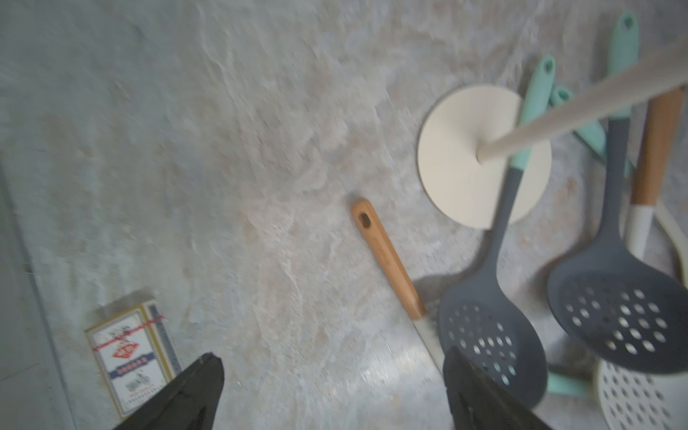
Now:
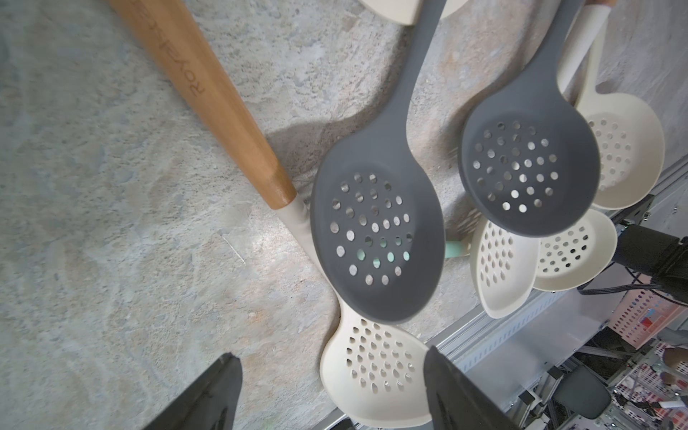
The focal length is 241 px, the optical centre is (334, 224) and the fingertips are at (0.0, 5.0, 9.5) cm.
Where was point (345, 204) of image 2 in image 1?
[459, 324]
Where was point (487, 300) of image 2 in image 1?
out of view
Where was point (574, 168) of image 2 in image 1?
[681, 317]
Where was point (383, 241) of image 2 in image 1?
[489, 353]
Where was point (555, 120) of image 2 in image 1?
[644, 278]
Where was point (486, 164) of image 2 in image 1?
[579, 308]
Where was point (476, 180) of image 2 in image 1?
[570, 319]
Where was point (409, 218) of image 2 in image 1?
[511, 343]
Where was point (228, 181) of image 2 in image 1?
[389, 302]
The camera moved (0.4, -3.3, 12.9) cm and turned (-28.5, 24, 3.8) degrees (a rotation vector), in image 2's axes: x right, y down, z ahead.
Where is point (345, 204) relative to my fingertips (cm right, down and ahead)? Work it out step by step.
In image 1: (459, 324)
Lens distortion: small, but non-square pixels can throw off triangulation
Depth: about 14.3 cm
Right of the camera = (x - centre x) * depth / focal length = (345 - 334) * 14.3 / 241 = 0.7 cm
Down from the camera = (y - centre y) * depth / focal length = (204 - 224) * 14.3 / 241 = -1.2 cm
From the fingertips = (right, down, depth) - fingertips = (0.7, -1.2, 14.3) - (0.0, 5.0, 9.5) = (0.7, -6.2, 4.8) cm
Between the fingers? no
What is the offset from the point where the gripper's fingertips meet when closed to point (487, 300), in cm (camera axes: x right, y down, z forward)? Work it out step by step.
In image 1: out of view, so can't triangulate
Depth: about 22.3 cm
Right of the camera: about 14.2 cm
Down from the camera: about 6.5 cm
From the fingertips = (right, down, depth) - fingertips = (14.2, 6.5, 22.3) - (0.0, 5.0, 9.5) = (14.2, 1.5, 12.8) cm
Between the fingers? no
